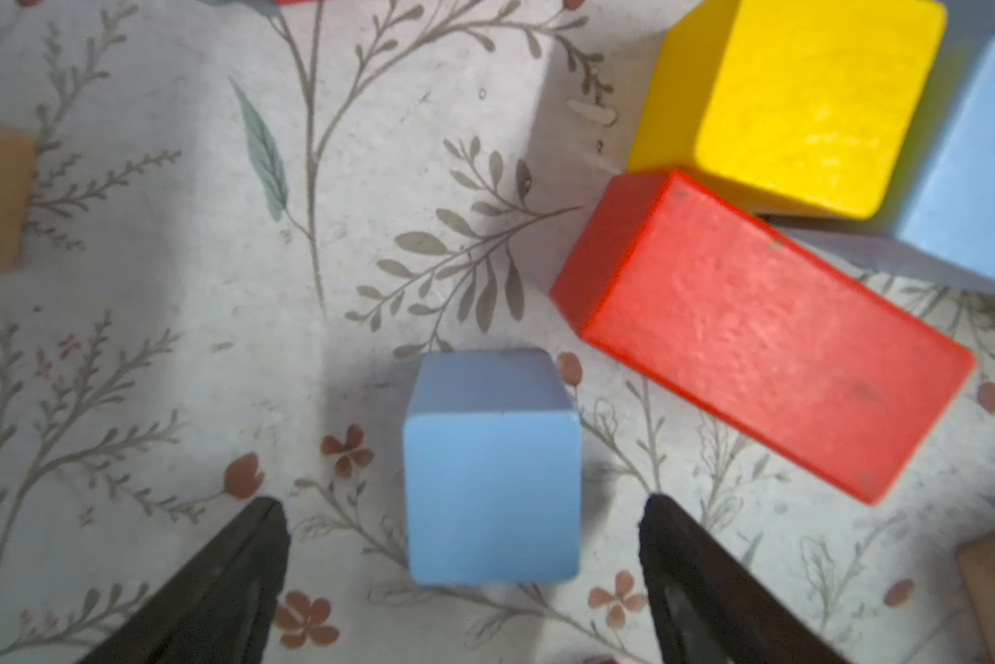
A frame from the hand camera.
Edge to edge, how wide is the small matte sky-blue cube (inches)?
1.2
